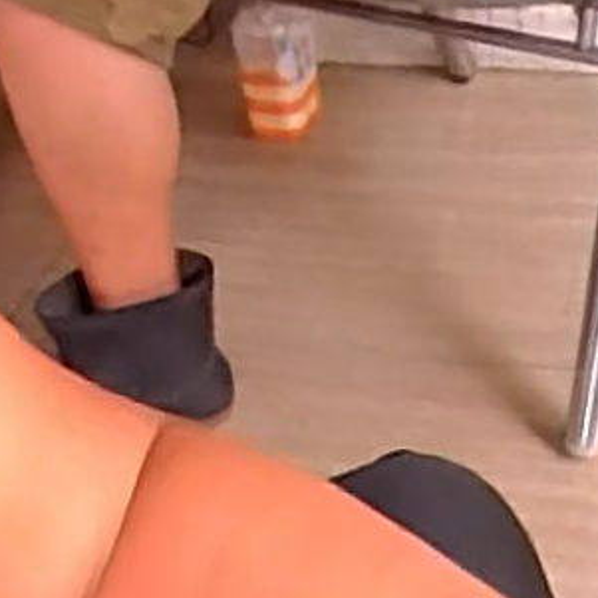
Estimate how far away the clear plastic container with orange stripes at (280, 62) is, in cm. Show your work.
Edges: (263, 1), (281, 140)
True span ≈ 16.5 cm
Span in the image = sqrt((281 - 263)^2 + (140 - 1)^2) = 140 px
Focal length ≈ 1260 px
Depth = focal length * true span / span in the image = 1260 * 16.5 / 140 = 148.5 cm
